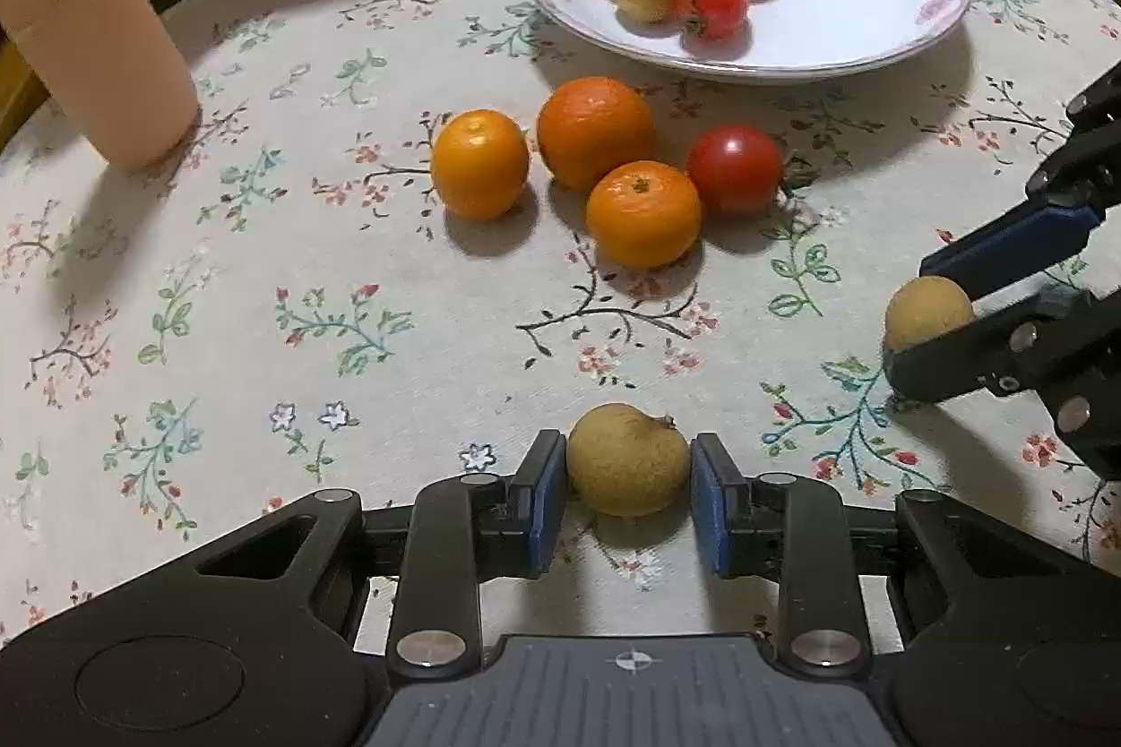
I need to know whether the red tomato at [733, 167] is too wide for fingers that open to 1.4 cm. Is it? (yes/no)
Answer:
Yes
relative to the red tomato at [733, 167], is the tan longan at [625, 458] down or up in the photo
Answer:
Down
Does the red tomato at [733, 167] have to move left or right to be centred horizontally in the picture?
Answer:
Left
